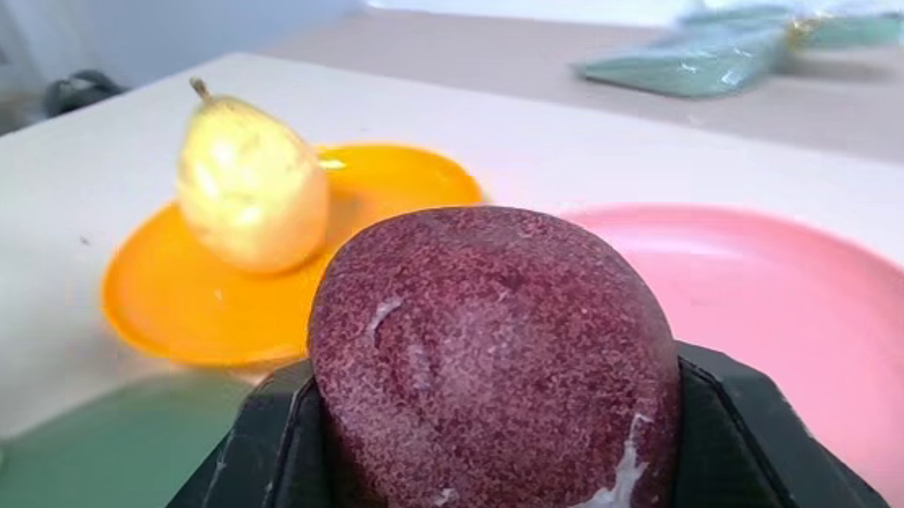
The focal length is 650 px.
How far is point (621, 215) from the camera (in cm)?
29.7
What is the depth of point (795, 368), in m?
0.226
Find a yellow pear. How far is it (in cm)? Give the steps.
Pixel: (251, 178)
Endpoints: (241, 268), (265, 115)
Apparent span = √((265 − 241)² + (268 − 115)²) = 155 px
True span ≈ 7.3 cm
Distance from the camera = focal length × true span / apparent span = 650 × 7.3 / 155 = 30.6 cm
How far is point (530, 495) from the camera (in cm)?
7.3
